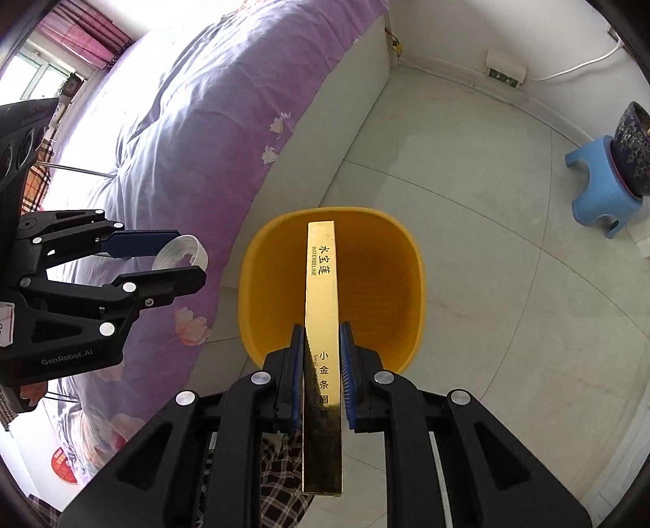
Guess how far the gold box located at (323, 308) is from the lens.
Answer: 4.9 in.
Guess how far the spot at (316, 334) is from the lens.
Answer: 4.5 in.
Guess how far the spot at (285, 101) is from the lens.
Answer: 12.0 in.
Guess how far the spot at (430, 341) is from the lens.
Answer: 22.5 in.
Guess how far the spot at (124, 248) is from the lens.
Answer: 4.7 in.
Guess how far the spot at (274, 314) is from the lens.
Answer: 14.3 in.
